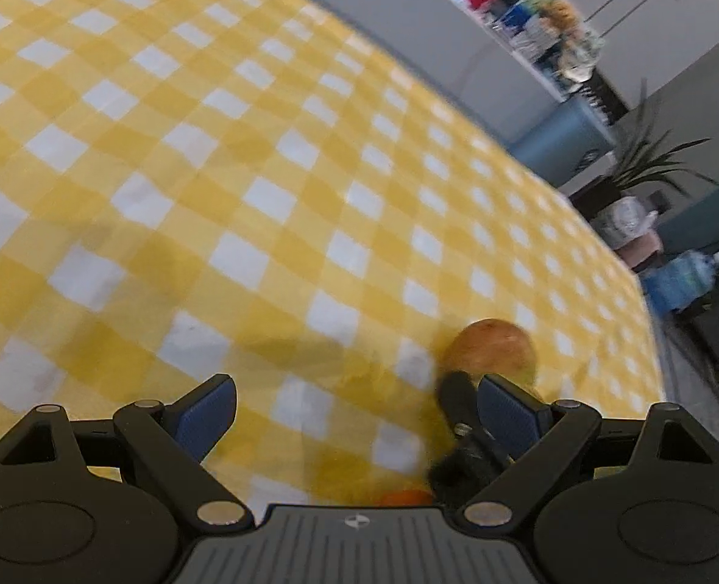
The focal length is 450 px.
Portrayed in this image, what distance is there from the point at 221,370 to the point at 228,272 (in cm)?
5.7

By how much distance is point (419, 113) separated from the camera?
47.6 centimetres

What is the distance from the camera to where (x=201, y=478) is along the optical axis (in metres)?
0.072

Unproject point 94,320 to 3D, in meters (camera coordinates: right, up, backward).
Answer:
(-0.123, -0.015, -0.187)

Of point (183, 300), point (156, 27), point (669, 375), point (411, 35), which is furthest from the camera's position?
point (669, 375)

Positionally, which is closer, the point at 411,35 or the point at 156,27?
the point at 156,27

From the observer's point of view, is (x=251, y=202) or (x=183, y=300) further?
(x=251, y=202)

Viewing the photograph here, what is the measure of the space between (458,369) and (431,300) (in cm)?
7.6

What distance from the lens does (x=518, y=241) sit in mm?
476

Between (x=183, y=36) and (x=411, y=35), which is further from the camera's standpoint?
(x=411, y=35)

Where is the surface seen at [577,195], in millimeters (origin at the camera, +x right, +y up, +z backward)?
(1042, 449, -1959)

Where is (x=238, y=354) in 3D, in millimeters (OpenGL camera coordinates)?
(-62, -32, -227)

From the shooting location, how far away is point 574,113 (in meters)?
1.421

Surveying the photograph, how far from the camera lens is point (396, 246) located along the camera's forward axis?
343mm

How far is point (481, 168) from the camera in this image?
0.503m

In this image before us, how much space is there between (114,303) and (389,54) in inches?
64.08

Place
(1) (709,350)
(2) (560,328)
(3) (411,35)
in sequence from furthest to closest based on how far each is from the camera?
(1) (709,350)
(3) (411,35)
(2) (560,328)

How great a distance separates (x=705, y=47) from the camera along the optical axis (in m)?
1.376

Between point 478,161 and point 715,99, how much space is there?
2.051 m

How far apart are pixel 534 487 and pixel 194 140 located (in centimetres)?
27.6

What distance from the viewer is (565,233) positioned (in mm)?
580

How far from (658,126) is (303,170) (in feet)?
7.233

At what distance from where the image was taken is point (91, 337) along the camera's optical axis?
183mm
